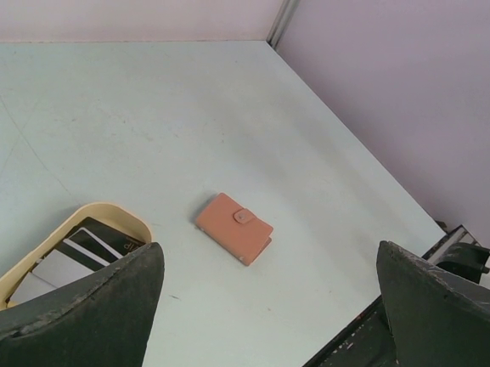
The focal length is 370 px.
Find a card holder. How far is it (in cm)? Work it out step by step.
Location: (228, 221)
Edge pixels: (208, 205), (263, 249)
Size in the image = sqrt((263 - 208)**2 + (249 - 205)**2) = 70 px
Real size ~ 10.9 cm
Depth = focal length * real size / size in the image = 370 * 10.9 / 70 = 57.6 cm
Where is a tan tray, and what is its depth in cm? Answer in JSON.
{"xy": [103, 211], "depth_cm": 47.1}
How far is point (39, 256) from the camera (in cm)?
41.3
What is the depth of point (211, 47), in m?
0.877
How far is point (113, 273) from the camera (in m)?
0.105
